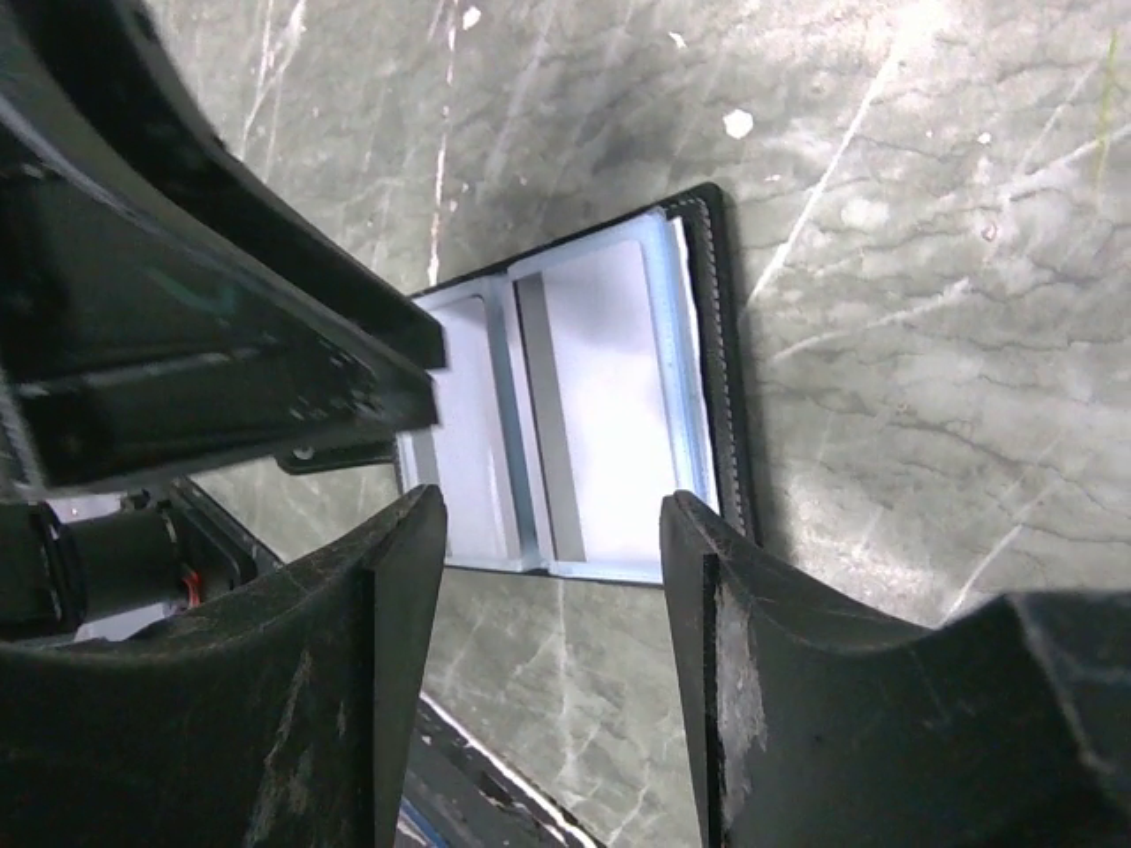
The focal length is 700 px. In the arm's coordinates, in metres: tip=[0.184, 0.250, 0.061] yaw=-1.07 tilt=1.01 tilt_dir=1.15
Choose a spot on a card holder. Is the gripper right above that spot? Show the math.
Card holder: at (591, 384)
Spot straight below the gripper: (676, 469)
Gap right in the image ≈ -0.030 m
Gap up in the image ≈ 0.020 m
Image right, in the arm's axes = (cos(yaw), sin(yaw)) = (cos(-1.07), sin(-1.07)) = (0.480, -0.877)
Image up, in the arm's axes = (-sin(yaw), cos(yaw)) = (0.877, 0.480)
Move = gap right × image right + gap up × image up = -0.030 × (0.480, -0.877) + 0.020 × (0.877, 0.480) = (0.003, 0.036) m
Target = tip + move = (0.184, 0.250) + (0.003, 0.036) = (0.187, 0.286) m
Length of the move = √(0.003² + 0.036²) = 0.036 m
Lined up (within 0.02 m)? 0.036 ≥ 0.02, so no
